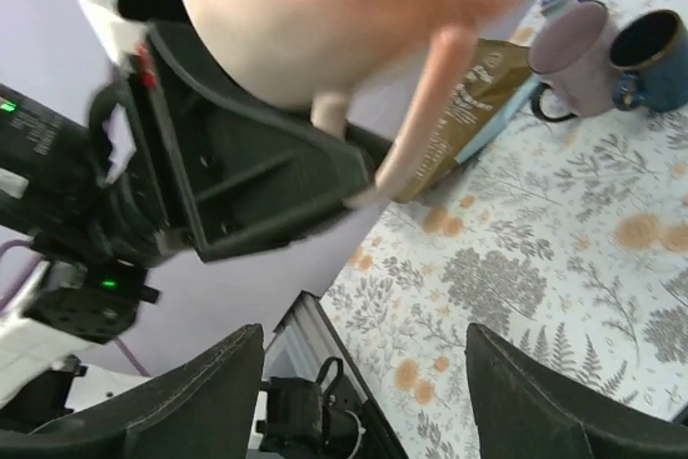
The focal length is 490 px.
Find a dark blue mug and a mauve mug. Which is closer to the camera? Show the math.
Dark blue mug: pixel (653, 56), depth: about 43.0 cm
Mauve mug: pixel (574, 41), depth: about 52.9 cm
Compare the depths: 43.0 < 52.9
Answer: dark blue mug
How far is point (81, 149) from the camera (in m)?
0.25
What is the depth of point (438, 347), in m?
0.59
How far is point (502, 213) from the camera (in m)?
0.60
